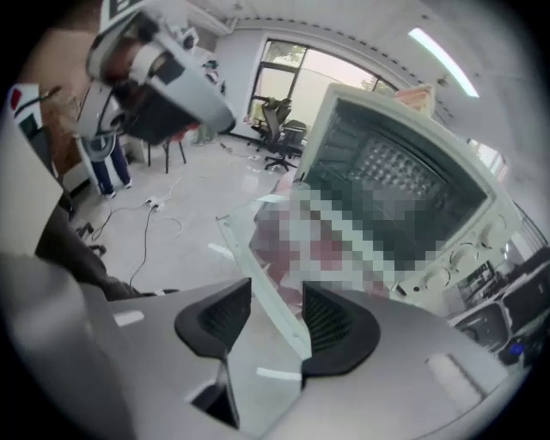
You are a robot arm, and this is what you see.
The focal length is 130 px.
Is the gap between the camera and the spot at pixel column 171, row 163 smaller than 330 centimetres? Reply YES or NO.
YES
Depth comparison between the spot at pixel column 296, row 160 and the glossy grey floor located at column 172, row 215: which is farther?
The spot at pixel column 296, row 160
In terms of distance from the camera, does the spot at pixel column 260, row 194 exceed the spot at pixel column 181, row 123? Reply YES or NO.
YES
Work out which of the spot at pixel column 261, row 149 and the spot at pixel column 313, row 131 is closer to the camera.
The spot at pixel column 313, row 131
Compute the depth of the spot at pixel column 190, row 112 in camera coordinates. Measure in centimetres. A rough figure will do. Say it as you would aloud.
Eight centimetres
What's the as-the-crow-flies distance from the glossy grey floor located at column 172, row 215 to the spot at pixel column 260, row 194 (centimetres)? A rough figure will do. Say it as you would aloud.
Ninety-seven centimetres
